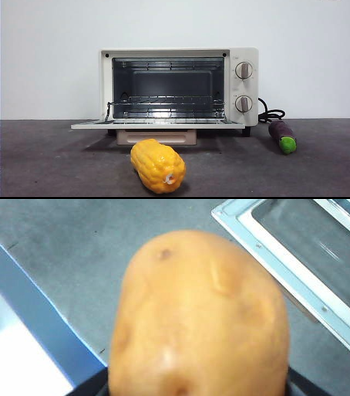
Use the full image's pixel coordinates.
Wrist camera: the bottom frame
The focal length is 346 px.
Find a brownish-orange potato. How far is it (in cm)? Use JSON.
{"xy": [197, 343], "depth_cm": 8.7}
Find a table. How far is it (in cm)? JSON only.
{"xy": [105, 212], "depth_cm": 54.6}
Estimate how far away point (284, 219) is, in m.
0.54
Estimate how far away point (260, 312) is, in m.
0.10
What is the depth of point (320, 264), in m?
0.51
